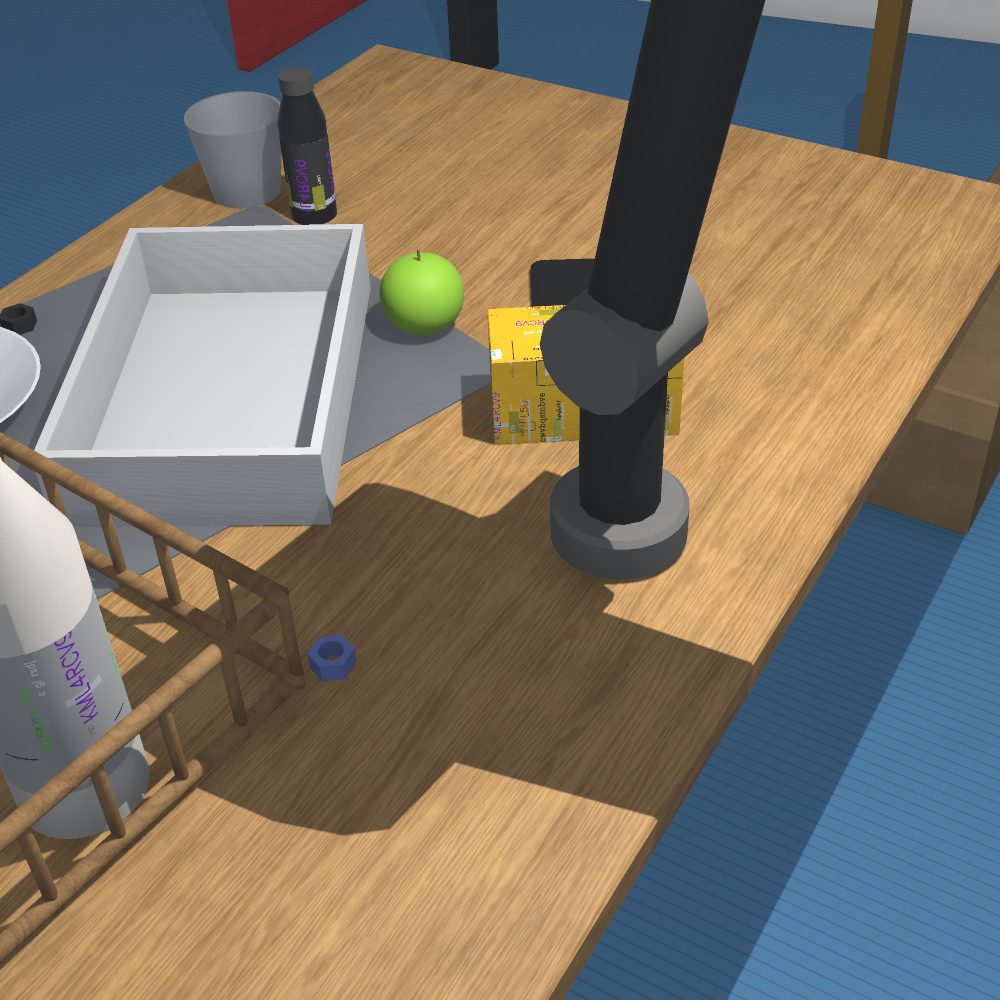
distance from camera to the bin seen at (217, 376):
1.114 m.
distance to the spot at (964, 714) minus distance to the nut seen at (18, 318):
0.556 m.
the spot at (423, 993) observed depth:
0.712 m.
true distance the nut seen at (18, 318) to the bin seen at (217, 376):
0.192 m.
true distance the cup seen at (241, 156) to the spot at (533, 425):
0.441 m.
straight-line distance the spot at (2, 444) to the spot at (964, 714):
1.239 m.
dist the spot at (266, 581) to the spot at (15, 251):
2.037 m.
